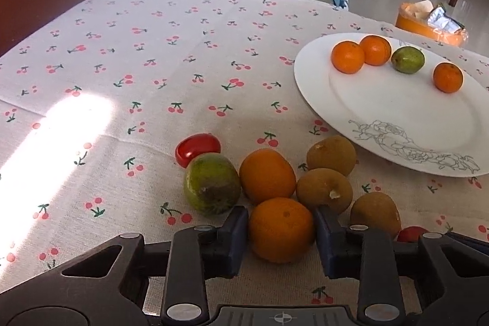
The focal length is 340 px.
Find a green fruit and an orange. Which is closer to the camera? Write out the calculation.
Green fruit: pixel (211, 186), depth ≈ 15.9 cm
Orange: pixel (279, 224), depth ≈ 13.3 cm
Comparison: 13.3 < 15.9
Answer: orange
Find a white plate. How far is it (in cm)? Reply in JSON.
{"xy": [397, 116], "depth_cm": 26.3}
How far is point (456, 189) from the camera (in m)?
0.21
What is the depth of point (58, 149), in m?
0.18
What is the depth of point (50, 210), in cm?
14.9
